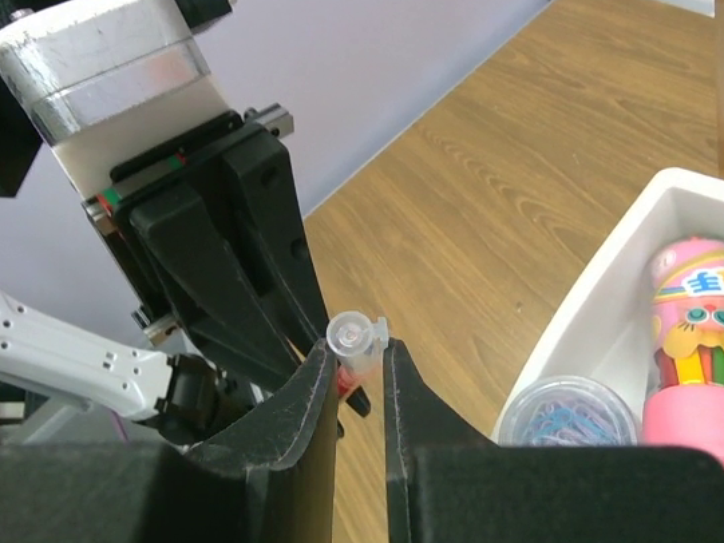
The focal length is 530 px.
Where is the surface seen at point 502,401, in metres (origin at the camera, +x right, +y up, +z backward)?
(0.137, -0.127, -0.504)

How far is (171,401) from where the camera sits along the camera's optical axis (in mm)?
557

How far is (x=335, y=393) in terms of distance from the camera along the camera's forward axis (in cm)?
12.0

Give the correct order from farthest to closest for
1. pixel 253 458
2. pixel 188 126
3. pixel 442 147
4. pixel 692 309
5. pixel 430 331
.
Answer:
pixel 442 147
pixel 430 331
pixel 692 309
pixel 188 126
pixel 253 458

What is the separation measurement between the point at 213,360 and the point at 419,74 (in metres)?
0.686

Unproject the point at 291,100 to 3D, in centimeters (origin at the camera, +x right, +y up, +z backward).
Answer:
(-10.0, 24.1, -75.3)

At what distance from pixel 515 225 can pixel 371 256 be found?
19.4 centimetres

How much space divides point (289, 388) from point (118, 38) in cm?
9.0

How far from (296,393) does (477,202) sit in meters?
0.580

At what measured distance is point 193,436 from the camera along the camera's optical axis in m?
0.579

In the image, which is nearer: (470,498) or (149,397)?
(470,498)

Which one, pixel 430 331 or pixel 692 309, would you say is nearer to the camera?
pixel 692 309

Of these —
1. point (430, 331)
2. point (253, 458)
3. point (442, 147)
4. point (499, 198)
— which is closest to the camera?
point (253, 458)

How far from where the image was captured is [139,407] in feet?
1.756

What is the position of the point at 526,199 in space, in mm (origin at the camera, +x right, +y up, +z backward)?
(193, 84, -611)

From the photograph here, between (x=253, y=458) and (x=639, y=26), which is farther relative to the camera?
(x=639, y=26)

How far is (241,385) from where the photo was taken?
26.89 inches

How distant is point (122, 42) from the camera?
12.4 centimetres

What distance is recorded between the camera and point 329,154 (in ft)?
2.719

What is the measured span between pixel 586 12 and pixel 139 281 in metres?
0.743

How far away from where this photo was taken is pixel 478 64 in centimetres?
83.2

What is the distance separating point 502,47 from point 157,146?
0.723m

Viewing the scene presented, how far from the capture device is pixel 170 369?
569 millimetres
